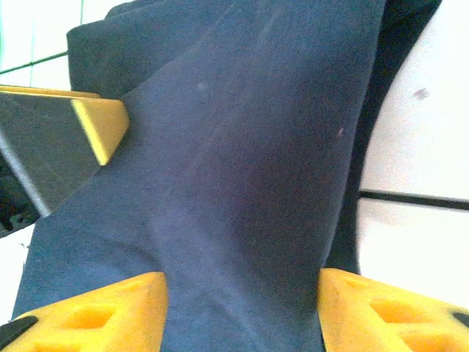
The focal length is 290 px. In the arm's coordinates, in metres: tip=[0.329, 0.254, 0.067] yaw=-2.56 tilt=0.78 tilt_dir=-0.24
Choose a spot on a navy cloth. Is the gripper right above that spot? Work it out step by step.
Navy cloth: pixel (218, 192)
Going straight down, the gripper lands at: (288, 264)
Error right in the image ≈ -0.032 m
Error up in the image ≈ 0.032 m
Image right, in the arm's axes = (cos(yaw), sin(yaw)) = (cos(-2.56), sin(-2.56)) = (-0.836, -0.549)
Image up, in the arm's axes = (-sin(yaw), cos(yaw)) = (0.549, -0.836)
Move = error right × image right + error up × image up = -0.032 × (-0.836, -0.549) + 0.032 × (0.549, -0.836) = (0.044, -0.009) m
Goal = tip + move = (0.329, 0.254) + (0.044, -0.009) = (0.373, 0.245) m
Distance to move = √(0.044² + (-0.009)²) = 0.045 m
Lined up (within 0.02 m)? 0.045 ≥ 0.02, so no
